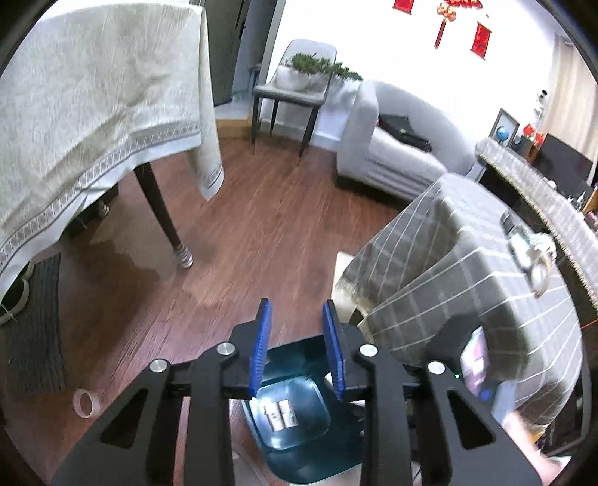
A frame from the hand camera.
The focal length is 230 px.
The camera depth at the sofa at <392, 150> is ninety-nine centimetres.
Looking at point <223, 74> and point <406, 80>, what sits nearer the lens is point <406, 80>.
For the chair at <292, 94> versus the bin at <299, 437>, closer to the camera is the bin.
The distance from point <241, 372> to the small white carton at <281, 415> is fifty-two centimetres.
Straight-line distance, the sofa at <392, 150> to the bin at <299, 437>: one hundred twenty centimetres.
Of the pair the small white carton at <281, 415> and point <334, 93>, the one farther out is point <334, 93>.
In camera coordinates, point <133, 185> has a depth of ninety-three centimetres.
